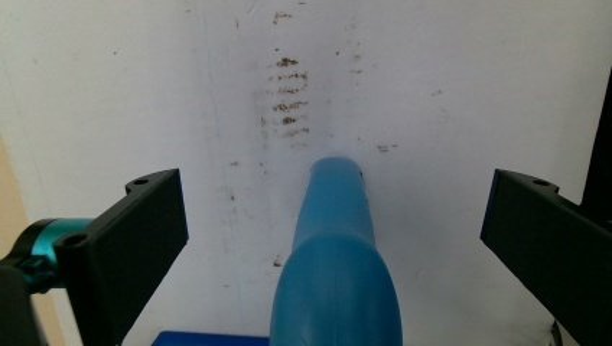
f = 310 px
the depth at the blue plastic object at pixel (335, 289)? About 112 millimeters.
